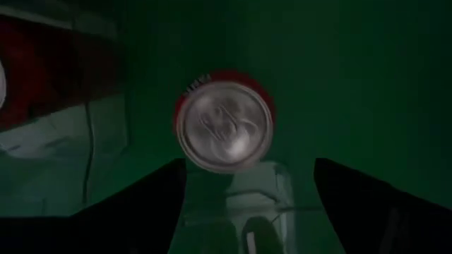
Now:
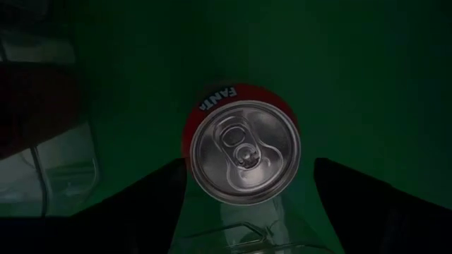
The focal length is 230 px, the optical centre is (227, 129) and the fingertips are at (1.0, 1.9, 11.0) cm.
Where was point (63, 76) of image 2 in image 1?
[112, 47]
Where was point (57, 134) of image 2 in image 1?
[104, 96]
